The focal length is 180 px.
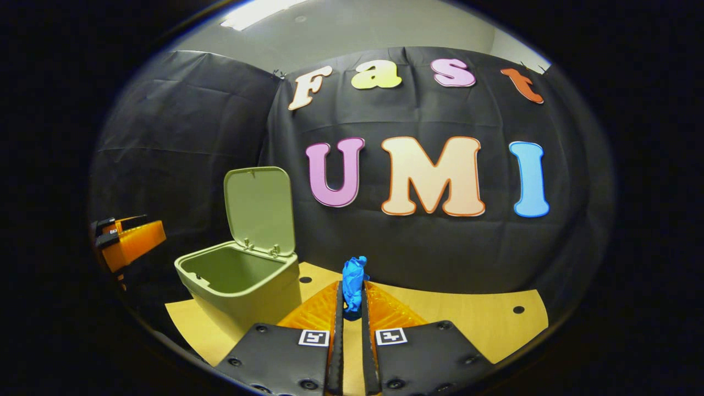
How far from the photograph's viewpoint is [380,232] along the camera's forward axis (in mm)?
666

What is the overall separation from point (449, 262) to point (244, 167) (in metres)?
1.15

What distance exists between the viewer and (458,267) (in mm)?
534

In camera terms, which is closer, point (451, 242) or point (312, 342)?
point (312, 342)

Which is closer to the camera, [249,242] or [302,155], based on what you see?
[249,242]

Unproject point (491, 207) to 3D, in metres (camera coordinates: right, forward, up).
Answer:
(0.470, 0.465, 0.031)

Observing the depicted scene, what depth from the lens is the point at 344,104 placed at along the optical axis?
2.236 feet

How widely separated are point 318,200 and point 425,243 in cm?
48.4

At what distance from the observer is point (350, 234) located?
0.73 metres

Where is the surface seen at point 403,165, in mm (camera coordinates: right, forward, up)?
(194, 600, 199)

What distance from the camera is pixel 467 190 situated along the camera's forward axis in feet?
1.65

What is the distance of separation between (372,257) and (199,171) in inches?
38.12

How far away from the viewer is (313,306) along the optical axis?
0.09 meters

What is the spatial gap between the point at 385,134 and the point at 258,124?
80.5 centimetres

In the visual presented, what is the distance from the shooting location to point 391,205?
0.64m

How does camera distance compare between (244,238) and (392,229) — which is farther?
(392,229)

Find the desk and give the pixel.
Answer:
(483, 325)

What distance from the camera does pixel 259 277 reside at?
1.233 feet
